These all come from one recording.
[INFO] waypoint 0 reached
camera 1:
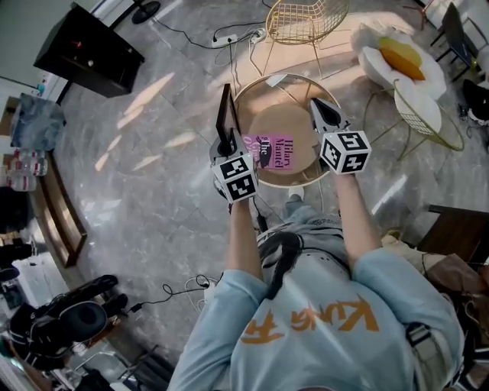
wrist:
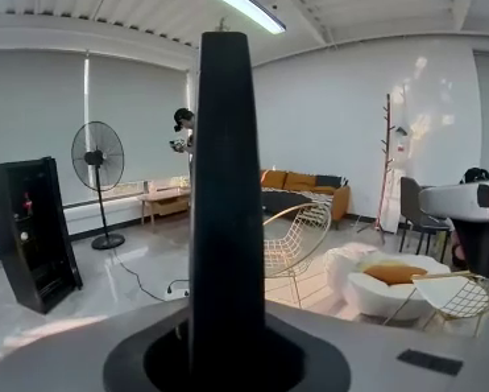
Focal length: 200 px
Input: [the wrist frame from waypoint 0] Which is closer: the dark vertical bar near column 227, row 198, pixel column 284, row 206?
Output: The dark vertical bar near column 227, row 198.
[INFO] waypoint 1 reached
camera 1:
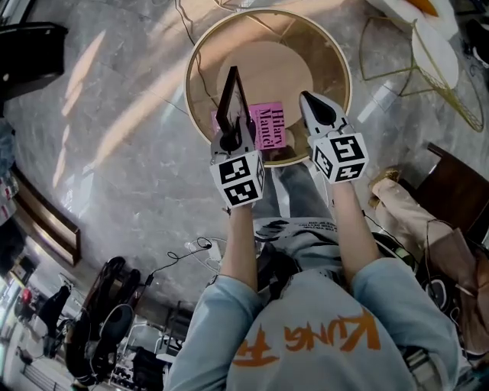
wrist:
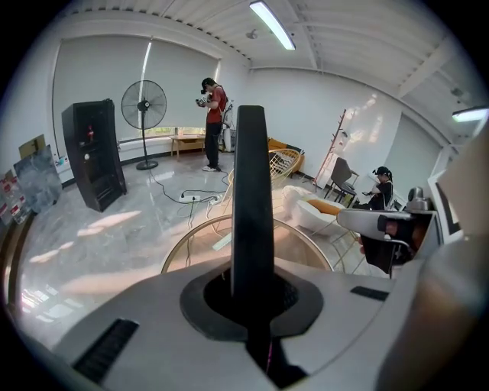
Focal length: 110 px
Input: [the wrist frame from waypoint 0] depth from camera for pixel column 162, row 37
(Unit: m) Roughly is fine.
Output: Approximately 2.4 m.
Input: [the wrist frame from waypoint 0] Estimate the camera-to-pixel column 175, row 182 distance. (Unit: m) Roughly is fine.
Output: Approximately 3.3 m.
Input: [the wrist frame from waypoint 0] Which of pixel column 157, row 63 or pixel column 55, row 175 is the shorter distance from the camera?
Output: Pixel column 55, row 175.
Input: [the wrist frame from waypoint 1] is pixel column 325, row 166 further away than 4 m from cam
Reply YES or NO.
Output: NO.
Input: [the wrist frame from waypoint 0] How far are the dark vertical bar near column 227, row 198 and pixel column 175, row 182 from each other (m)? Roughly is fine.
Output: Approximately 3.5 m.
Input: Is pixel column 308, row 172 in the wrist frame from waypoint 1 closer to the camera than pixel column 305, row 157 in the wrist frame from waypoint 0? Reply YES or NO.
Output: YES.
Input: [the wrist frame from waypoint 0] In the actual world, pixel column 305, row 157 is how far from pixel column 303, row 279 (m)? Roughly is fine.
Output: Approximately 2.2 m.
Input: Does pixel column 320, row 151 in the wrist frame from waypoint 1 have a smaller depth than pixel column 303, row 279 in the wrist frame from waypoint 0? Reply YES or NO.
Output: NO.
